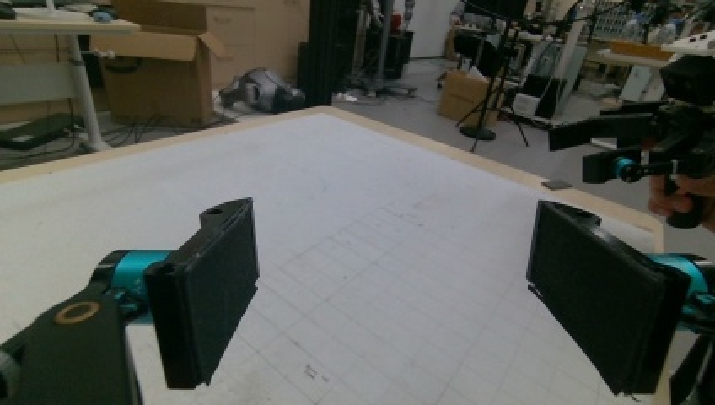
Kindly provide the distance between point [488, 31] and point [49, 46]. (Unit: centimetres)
326.1

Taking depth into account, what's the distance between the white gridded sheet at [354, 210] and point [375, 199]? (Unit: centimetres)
3.4

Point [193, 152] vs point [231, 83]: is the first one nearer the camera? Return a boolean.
True

